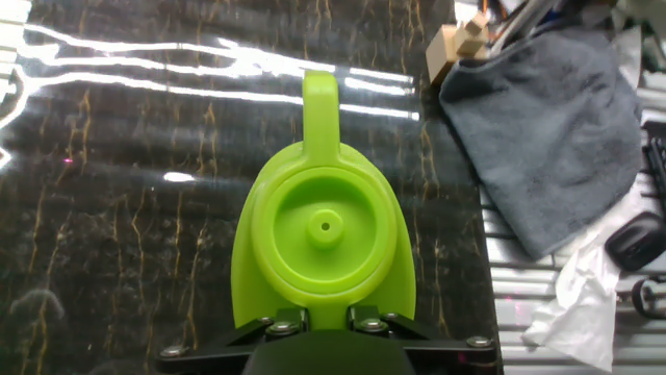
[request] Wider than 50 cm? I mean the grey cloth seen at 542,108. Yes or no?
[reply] no
